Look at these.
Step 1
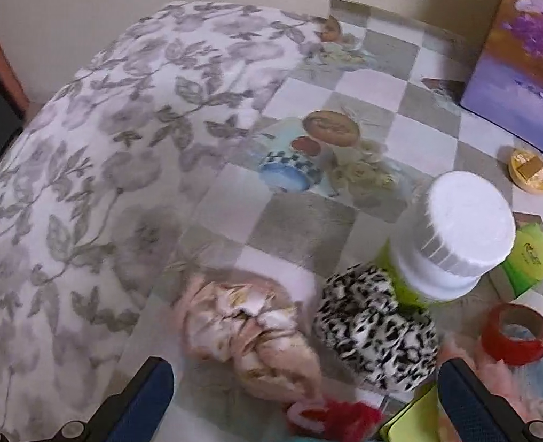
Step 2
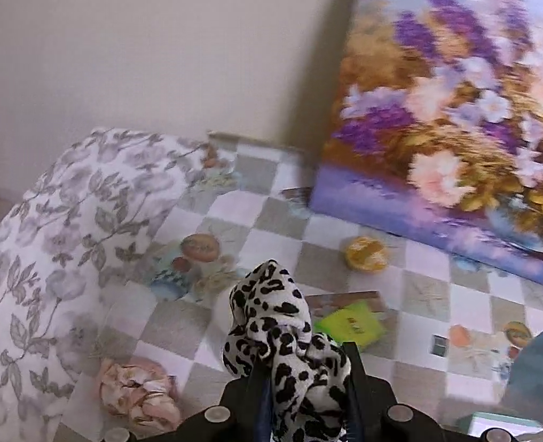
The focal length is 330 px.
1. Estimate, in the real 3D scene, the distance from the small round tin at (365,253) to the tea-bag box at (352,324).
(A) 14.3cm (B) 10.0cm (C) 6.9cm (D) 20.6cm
(B) 10.0cm
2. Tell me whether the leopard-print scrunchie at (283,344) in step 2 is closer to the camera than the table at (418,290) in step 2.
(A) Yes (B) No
(A) Yes
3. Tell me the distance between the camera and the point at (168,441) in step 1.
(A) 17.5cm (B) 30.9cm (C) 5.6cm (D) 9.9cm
(A) 17.5cm
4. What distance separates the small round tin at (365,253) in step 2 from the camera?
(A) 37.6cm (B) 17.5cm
(A) 37.6cm
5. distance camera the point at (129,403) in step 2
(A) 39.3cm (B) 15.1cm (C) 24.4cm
(C) 24.4cm
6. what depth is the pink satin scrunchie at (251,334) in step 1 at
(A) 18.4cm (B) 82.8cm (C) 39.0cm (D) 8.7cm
(A) 18.4cm
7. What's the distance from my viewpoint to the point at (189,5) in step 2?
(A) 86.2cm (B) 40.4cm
(B) 40.4cm
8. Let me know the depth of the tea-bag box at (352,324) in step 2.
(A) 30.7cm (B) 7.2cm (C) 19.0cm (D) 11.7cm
(A) 30.7cm
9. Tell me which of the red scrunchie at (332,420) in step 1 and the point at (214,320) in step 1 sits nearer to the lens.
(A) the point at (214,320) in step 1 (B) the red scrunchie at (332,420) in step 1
(B) the red scrunchie at (332,420) in step 1
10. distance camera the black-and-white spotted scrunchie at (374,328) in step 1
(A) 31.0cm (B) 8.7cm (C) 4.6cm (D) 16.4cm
(D) 16.4cm
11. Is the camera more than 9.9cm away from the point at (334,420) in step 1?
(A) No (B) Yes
(B) Yes
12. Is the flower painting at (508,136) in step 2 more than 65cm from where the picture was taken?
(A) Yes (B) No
(B) No
